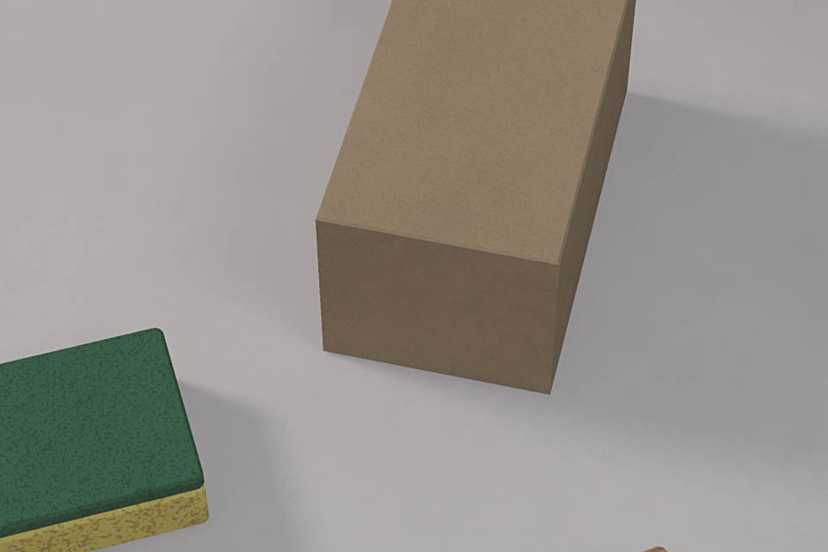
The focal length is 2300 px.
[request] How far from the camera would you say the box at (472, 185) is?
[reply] about 69.9 cm
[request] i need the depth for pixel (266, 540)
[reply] about 70.0 cm
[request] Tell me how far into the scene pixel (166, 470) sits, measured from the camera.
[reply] about 68.5 cm
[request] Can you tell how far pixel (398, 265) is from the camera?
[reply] about 69.9 cm
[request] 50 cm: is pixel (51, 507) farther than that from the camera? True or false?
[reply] true
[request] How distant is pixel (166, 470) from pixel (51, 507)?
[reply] about 3.6 cm
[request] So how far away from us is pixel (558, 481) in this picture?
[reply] about 71.3 cm
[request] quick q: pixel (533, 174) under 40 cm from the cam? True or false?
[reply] false
